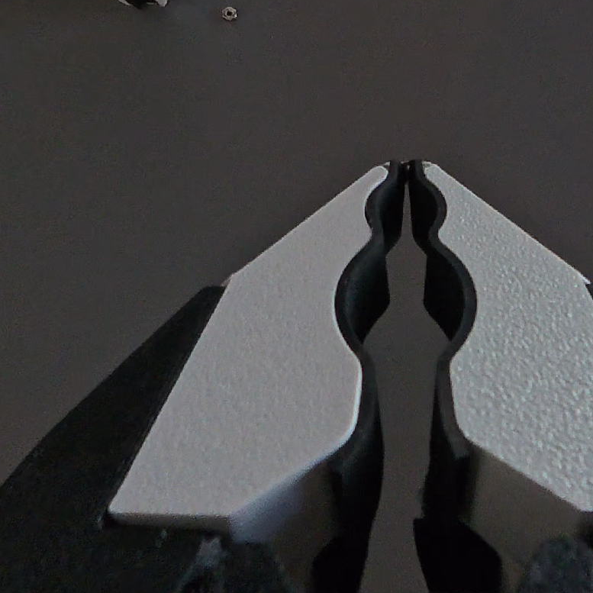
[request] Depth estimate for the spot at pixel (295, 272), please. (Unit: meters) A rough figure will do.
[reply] Around 0.10 m.
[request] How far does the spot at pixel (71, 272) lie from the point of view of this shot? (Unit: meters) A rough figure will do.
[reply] Around 0.19 m.
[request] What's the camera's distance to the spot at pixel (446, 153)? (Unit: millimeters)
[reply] Around 190 mm.
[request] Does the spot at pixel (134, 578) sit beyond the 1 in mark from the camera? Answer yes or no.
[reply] Yes.
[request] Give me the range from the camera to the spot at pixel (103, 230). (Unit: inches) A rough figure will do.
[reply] Around 8 in.
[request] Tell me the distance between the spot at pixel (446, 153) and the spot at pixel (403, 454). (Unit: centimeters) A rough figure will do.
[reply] Around 9 cm.
